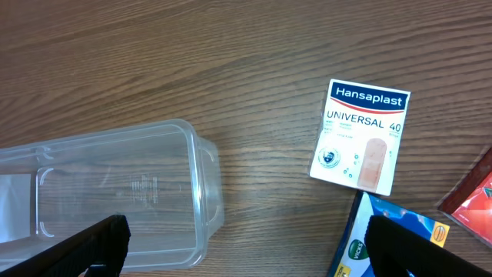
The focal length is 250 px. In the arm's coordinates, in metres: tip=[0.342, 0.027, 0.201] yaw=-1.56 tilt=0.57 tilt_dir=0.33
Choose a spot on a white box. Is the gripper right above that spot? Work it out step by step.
White box: at (361, 129)
Spot straight below the gripper: (280, 185)
Gap right in the image ≈ 0.085 m
Gap up in the image ≈ 0.060 m
Image right, in the arm's axes = (cos(yaw), sin(yaw)) = (cos(-1.56), sin(-1.56)) = (0.011, -1.000)
Image up, in the arm's axes = (-sin(yaw), cos(yaw)) = (1.000, 0.011)
Move = gap right × image right + gap up × image up = 0.085 × (0.011, -1.000) + 0.060 × (1.000, 0.011) = (0.061, -0.084) m
Target = tip + move = (0.342, 0.027) + (0.061, -0.084) = (0.403, -0.057) m
Length of the move = √(0.061² + (-0.084)²) = 0.104 m
Lined up (within 0.02 m)? 0.104 ≥ 0.02, so no
